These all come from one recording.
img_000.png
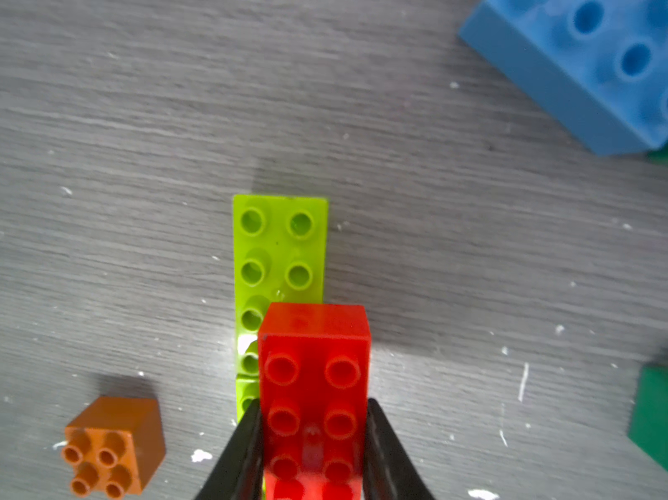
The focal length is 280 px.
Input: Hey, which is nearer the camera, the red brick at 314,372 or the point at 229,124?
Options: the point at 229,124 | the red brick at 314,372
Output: the red brick at 314,372
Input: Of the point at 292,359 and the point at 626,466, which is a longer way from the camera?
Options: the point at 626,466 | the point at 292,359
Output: the point at 626,466
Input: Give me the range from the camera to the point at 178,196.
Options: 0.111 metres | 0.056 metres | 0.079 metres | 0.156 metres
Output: 0.111 metres
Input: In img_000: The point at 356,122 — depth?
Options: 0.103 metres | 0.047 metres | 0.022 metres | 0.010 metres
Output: 0.103 metres
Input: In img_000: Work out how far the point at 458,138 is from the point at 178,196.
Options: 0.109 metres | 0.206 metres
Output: 0.109 metres
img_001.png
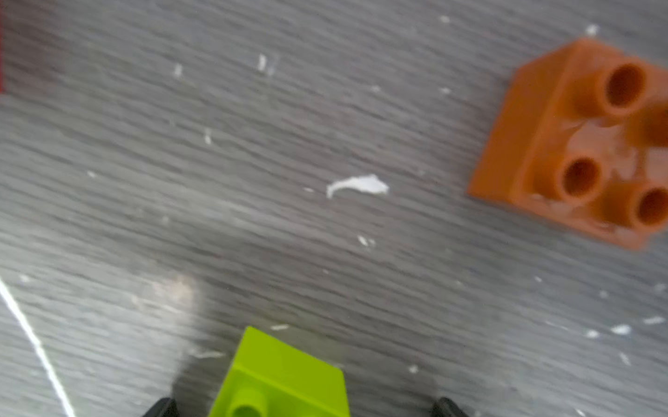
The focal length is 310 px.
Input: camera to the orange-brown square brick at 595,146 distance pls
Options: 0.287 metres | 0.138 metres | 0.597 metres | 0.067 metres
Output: 0.067 metres
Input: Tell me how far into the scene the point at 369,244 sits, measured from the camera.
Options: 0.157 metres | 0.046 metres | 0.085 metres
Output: 0.085 metres
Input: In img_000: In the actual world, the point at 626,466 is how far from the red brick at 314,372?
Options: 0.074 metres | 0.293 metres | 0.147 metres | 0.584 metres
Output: 0.147 metres
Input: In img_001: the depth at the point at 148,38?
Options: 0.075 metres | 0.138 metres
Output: 0.075 metres
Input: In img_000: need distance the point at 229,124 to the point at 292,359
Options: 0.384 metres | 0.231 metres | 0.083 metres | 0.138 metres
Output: 0.083 metres
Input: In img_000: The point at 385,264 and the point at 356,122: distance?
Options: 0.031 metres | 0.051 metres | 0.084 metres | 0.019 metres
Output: 0.051 metres
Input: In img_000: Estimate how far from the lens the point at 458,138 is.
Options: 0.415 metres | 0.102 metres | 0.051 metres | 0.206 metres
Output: 0.102 metres
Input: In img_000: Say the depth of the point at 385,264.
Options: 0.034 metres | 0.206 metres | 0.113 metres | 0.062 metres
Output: 0.113 metres
